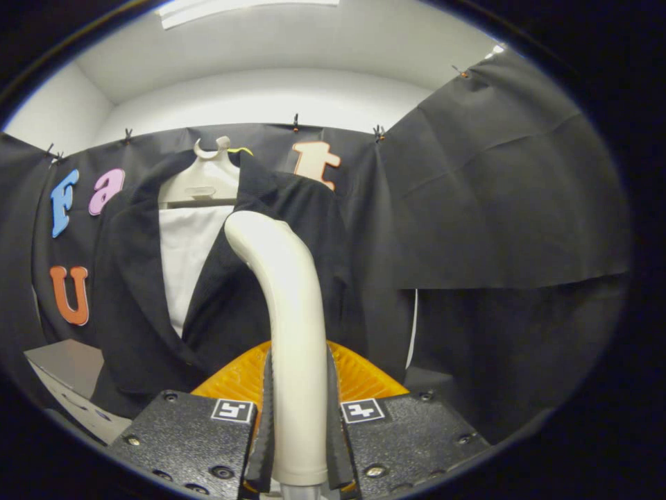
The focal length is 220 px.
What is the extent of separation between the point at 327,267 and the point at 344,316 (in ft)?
0.256

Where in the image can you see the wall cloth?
[498,208]

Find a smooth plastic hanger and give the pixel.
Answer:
(202, 182)

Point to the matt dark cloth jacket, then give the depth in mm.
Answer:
[130, 278], 178 mm

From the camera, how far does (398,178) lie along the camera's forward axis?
809 mm

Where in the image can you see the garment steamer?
(286, 312)

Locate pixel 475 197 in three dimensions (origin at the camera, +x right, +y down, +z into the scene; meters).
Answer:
(0.385, -0.158, 0.488)

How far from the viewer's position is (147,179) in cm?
22.8

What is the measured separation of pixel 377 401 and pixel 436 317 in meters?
0.749

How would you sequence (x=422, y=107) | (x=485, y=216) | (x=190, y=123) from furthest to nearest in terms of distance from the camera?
(x=190, y=123)
(x=422, y=107)
(x=485, y=216)

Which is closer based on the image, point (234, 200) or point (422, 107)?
point (234, 200)

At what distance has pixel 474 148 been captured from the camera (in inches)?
18.02

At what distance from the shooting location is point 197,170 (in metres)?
0.275

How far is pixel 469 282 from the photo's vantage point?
503mm

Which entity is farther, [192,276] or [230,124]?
[230,124]

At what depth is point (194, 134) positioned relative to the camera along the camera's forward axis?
664mm

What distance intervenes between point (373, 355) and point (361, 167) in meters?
0.893

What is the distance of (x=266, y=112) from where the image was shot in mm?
817

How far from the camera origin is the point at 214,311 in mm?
224

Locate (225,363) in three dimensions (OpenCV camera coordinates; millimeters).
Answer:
(-122, 156, 209)

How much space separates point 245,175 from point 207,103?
0.990 metres
